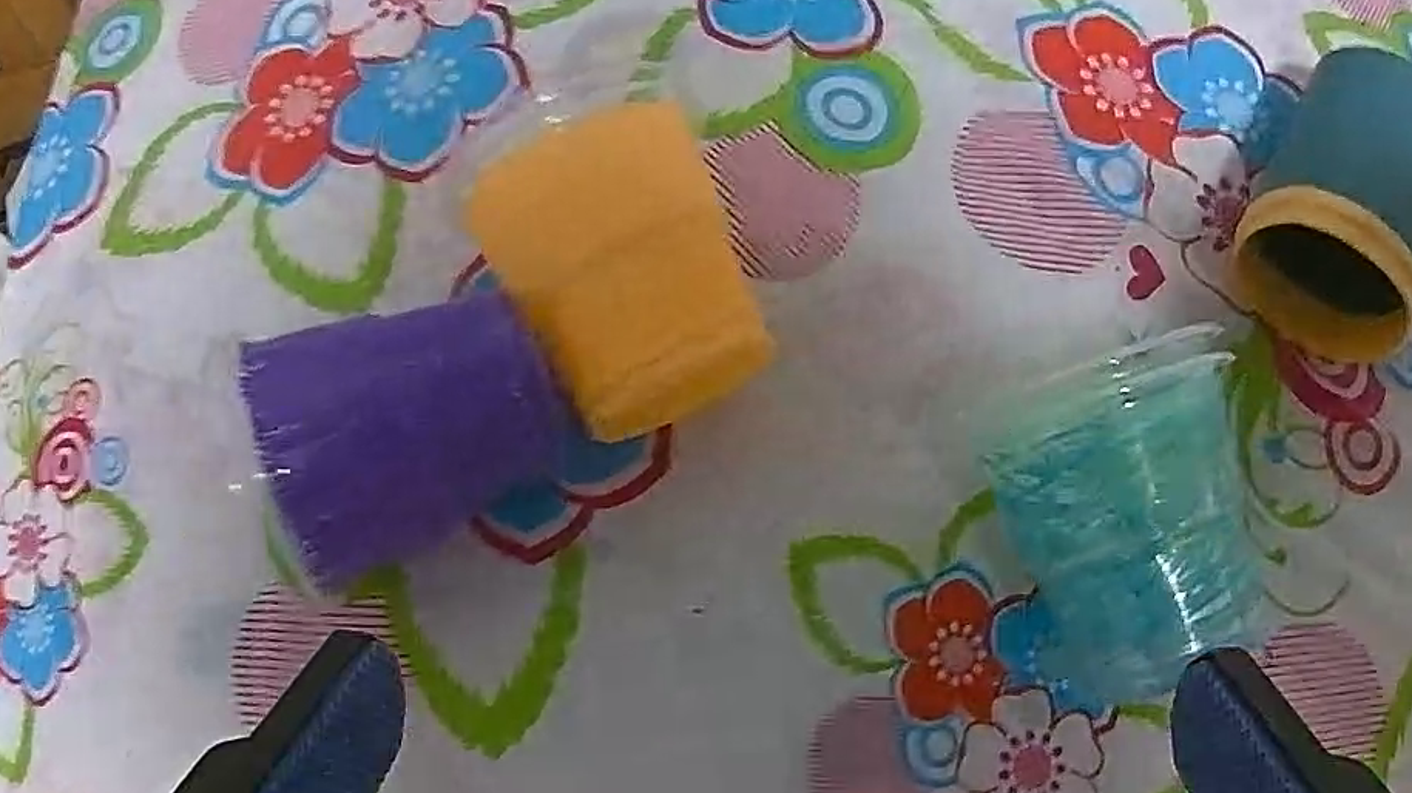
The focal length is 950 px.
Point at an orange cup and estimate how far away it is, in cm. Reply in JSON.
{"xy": [596, 224], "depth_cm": 22.4}
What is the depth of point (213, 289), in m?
0.280
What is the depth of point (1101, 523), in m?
0.202
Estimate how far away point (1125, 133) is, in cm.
31.3
